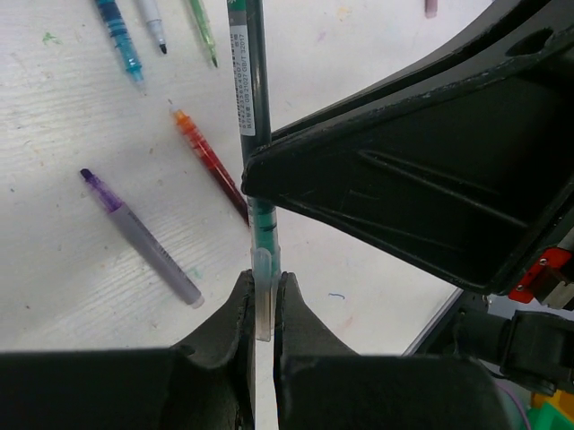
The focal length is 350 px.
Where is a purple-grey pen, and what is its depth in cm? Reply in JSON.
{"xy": [120, 214], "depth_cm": 19.2}
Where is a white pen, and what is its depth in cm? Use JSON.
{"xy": [152, 24], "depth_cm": 19.4}
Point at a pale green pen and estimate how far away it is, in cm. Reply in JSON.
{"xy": [208, 39], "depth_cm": 21.8}
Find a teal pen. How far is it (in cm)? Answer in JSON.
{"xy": [134, 64], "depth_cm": 18.7}
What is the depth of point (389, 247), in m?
0.10
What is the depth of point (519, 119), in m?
0.08
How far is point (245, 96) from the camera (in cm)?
10.1
